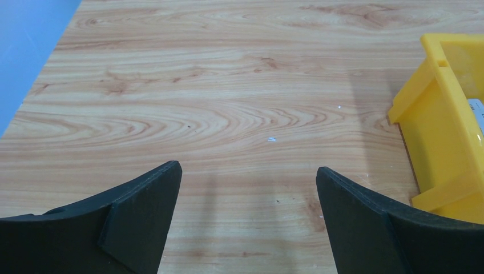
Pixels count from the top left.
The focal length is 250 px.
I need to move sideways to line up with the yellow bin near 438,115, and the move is 145mm to the right.
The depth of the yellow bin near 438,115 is 185mm.
